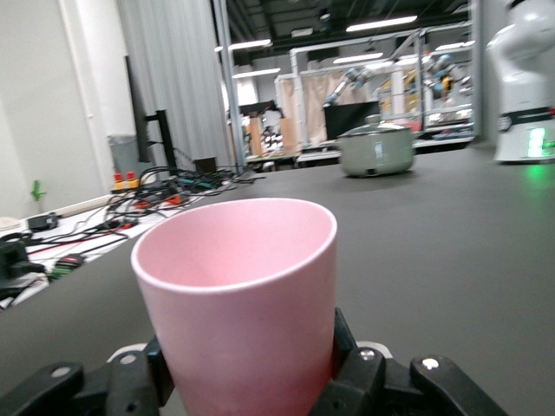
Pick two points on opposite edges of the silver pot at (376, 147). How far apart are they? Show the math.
True size ≈ 23.3 cm
Edges: (337, 145), (412, 145)
Size in the image = 412 - 337 = 75 px
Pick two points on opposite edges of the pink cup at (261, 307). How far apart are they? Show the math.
True size ≈ 5.5 cm
Edges: (147, 307), (334, 307)
Size in the image = 334 - 147 = 187 px
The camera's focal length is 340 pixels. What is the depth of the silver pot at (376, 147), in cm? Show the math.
Distance from the camera = focal length * true size / size in the image = 340 * 23.3 / 75 = 105.6 cm
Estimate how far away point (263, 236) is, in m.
0.143
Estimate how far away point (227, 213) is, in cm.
14.2
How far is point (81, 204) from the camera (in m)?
1.259
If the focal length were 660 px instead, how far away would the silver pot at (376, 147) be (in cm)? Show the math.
Distance from the camera = focal length * true size / size in the image = 660 * 23.3 / 75 = 205.0 cm
